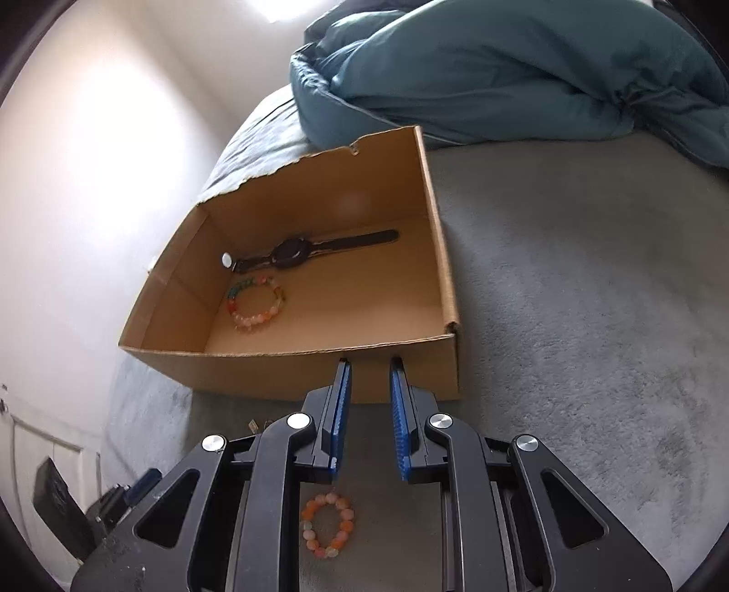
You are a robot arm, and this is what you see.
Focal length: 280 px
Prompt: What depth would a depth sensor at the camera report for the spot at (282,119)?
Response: 674 millimetres

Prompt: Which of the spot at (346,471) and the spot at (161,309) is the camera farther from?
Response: the spot at (161,309)

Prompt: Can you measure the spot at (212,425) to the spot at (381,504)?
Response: 191 millimetres

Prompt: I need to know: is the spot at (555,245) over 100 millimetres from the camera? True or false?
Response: true

